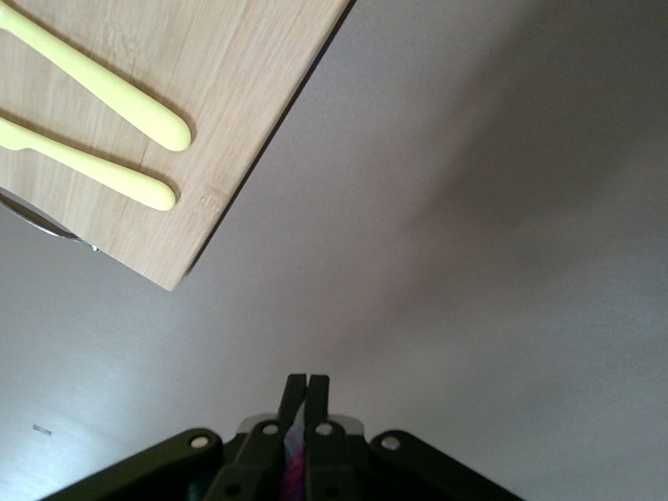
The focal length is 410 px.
Query: Is the gap between the camera and the point at (x=67, y=366) smaller than 1.2 metres?
A. Yes
B. No
Result: A.
Query: How much distance lies between the point at (x=425, y=395) and the point at (x=232, y=170), point to point?
A. 0.250 metres
B. 0.424 metres
Result: A.
Query: Tell me how far into the scene the point at (x=41, y=23) sits, measured from the camera.
A. 0.201 metres
B. 0.440 metres
Result: A.
Query: Report the depth value at the point at (x=333, y=430).
A. 0.192 metres
B. 0.316 metres
C. 0.117 metres
D. 0.520 metres
Result: C.
Query: Length of the straight line joining the point at (x=41, y=23) and the point at (x=218, y=388)?
A. 0.202 metres
B. 0.575 metres
C. 0.341 metres
Result: C.
Query: What's the depth to the point at (x=218, y=388)?
A. 0.422 metres
B. 0.227 metres
C. 0.786 metres
Result: A.
